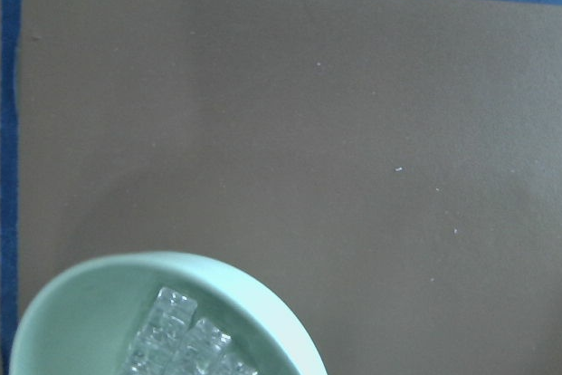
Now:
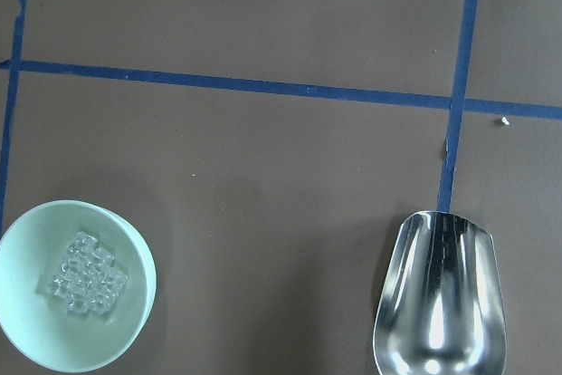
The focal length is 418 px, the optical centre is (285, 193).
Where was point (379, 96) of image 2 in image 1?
out of view
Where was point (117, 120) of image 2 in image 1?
[240, 63]
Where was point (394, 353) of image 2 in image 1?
out of view
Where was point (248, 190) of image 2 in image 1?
[505, 194]
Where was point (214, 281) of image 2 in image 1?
[436, 358]
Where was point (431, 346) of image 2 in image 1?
out of view
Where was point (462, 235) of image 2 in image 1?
out of view
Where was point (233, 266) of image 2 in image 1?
[474, 332]
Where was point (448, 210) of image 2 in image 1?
out of view
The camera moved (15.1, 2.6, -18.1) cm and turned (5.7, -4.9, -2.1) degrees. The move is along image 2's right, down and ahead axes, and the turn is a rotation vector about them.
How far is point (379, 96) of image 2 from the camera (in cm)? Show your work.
In image 1: out of view, so can't triangulate
Estimated depth ≈ 34.9 cm
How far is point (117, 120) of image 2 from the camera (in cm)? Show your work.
In image 1: (240, 63)
Lens distortion: small
Without the rotation = (240, 63) rotated by (-5.7, 4.9, 2.1) degrees = (281, 107)
Shift in x = 281 − 117 = 164 px
Pixels from centre = 281 − 285 = -4 px
Depth = (focal length × move right − pixels from centre × move ahead) ÷ shift = (418 × 15.1 − (-4) × (-18.1)) ÷ 164 = (6311.8 − 72.4) ÷ 164 = 6239.4 ÷ 164 = 38.0 cm
